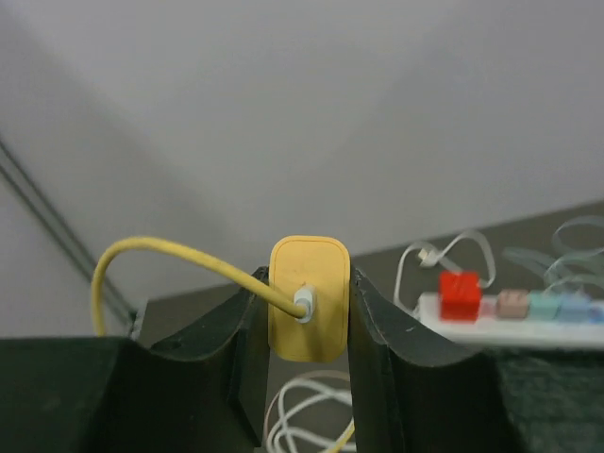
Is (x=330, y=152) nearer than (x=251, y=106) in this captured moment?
No

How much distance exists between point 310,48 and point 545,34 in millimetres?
372

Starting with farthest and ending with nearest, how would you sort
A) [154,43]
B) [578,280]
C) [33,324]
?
[578,280] → [33,324] → [154,43]

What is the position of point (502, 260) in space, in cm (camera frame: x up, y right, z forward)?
(-6.6, 39.6, 74.1)

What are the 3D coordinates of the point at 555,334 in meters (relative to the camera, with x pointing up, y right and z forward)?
(-0.169, 0.391, 0.573)

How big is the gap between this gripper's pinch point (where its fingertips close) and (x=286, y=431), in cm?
49.5

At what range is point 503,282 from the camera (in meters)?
0.699

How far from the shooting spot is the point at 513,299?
0.583 meters

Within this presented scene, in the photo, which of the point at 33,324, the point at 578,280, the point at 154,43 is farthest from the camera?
the point at 578,280

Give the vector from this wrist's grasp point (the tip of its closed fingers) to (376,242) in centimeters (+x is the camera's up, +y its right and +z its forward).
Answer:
(-1.3, 15.1, 66.0)

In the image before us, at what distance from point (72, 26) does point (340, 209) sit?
1.669 ft

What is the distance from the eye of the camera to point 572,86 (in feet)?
2.087

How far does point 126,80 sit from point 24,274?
340 mm

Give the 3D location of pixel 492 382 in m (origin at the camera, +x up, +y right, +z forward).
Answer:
(-0.015, 0.018, 0.036)

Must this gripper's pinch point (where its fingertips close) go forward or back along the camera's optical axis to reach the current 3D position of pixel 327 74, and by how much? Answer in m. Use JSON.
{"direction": "forward", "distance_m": 0.416}

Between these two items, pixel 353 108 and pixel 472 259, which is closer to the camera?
pixel 353 108

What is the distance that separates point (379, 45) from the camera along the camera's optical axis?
55.0 cm

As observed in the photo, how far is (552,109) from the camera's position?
0.660 metres

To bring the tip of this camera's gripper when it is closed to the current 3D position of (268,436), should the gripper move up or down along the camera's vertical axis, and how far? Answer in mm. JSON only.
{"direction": "down", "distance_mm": 298}

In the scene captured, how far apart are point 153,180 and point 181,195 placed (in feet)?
0.178

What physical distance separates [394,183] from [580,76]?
0.358 meters

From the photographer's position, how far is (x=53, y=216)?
0.634 metres

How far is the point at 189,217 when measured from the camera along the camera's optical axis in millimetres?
698

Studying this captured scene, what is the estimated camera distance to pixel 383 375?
0.232 ft

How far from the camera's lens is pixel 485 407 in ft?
0.122

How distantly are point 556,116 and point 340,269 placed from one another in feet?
2.416

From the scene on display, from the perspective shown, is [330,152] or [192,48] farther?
[330,152]
